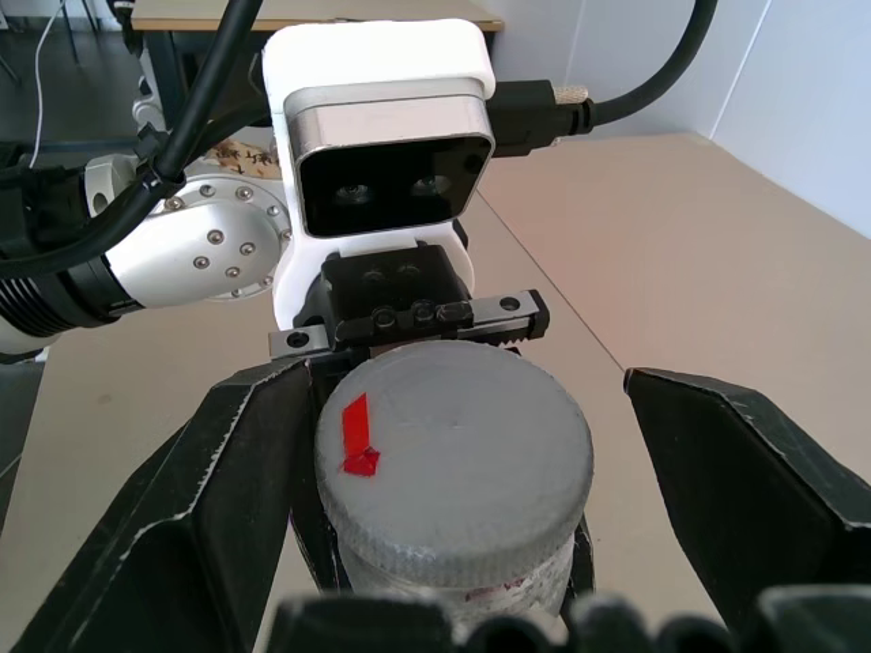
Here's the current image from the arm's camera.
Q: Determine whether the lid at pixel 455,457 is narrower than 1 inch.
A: no
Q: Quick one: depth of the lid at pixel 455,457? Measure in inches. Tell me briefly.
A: 3.3 inches.
